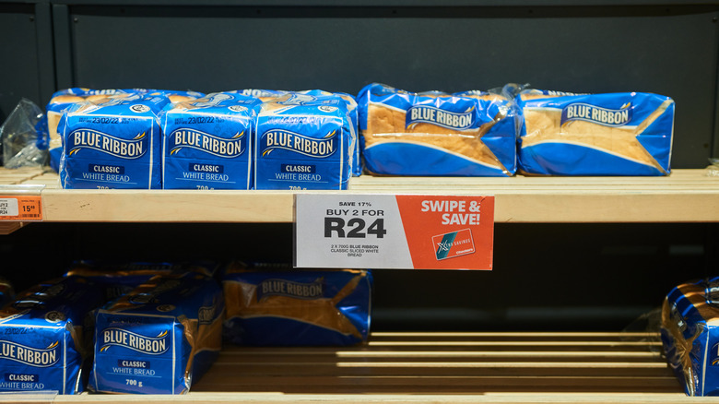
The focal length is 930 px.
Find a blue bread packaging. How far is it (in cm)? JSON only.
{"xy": [436, 133], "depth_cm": 122.6}
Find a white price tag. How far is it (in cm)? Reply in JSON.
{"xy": [393, 231], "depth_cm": 105.7}
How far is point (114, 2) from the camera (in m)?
1.325
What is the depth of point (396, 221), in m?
1.055
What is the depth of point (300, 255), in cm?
106.4
